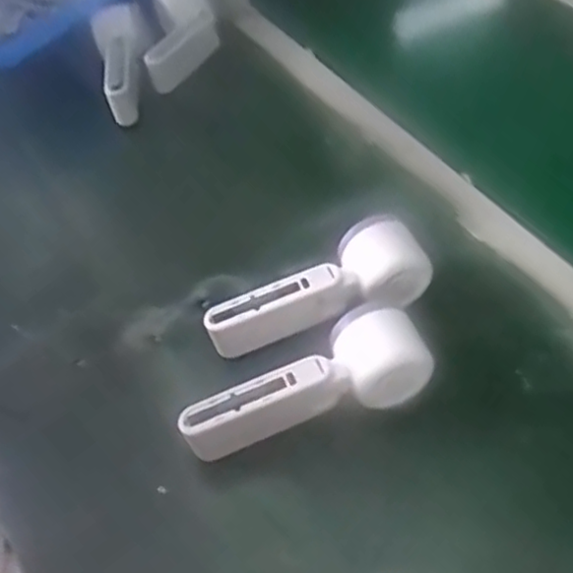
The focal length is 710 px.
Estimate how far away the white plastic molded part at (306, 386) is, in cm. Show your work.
Opposite edges: (200, 460), (418, 331)
Physical size: about 16.7 cm
Apparent size = sqrt((418 - 200)^2 + (460 - 331)^2) = 253 px
Distance from the camera = focal length * physical size / apparent size = 710 * 16.7 / 253 = 46.9 cm
